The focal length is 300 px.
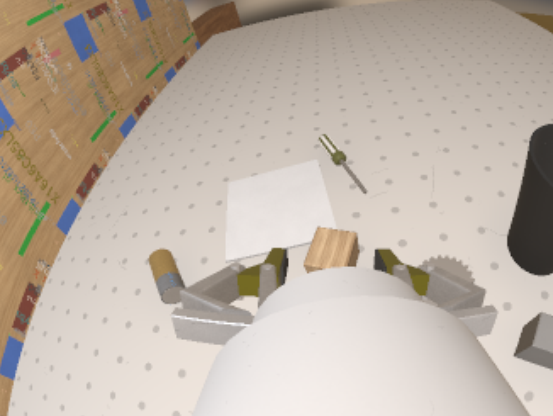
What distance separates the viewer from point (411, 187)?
271 mm

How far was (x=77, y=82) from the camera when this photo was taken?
0.47 meters

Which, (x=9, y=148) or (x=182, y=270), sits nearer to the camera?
(x=182, y=270)

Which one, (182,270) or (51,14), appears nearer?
(182,270)

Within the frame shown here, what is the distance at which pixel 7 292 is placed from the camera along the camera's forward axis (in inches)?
12.28

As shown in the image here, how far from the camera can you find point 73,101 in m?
0.47

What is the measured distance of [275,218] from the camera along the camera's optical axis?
0.29 m

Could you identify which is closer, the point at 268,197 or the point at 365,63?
the point at 268,197

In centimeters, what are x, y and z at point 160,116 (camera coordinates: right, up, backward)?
(-24.0, 17.9, -55.3)

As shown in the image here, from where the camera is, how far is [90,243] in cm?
35.7

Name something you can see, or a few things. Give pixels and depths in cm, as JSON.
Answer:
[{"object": "battery", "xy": [167, 275], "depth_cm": 25.5}, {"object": "tile", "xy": [275, 211], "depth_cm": 29.8}, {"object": "screwdriver", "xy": [338, 157], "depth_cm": 30.8}, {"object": "block", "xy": [331, 250], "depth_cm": 21.6}]

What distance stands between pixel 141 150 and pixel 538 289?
569 mm

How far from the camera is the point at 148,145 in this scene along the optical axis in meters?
0.48

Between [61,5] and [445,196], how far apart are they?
28.60 inches

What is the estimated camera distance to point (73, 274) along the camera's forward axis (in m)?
0.33

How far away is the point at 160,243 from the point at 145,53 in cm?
62.0

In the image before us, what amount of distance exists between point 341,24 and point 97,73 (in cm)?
61.7

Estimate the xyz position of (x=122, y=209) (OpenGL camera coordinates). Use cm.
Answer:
(-21.7, -0.6, -38.3)
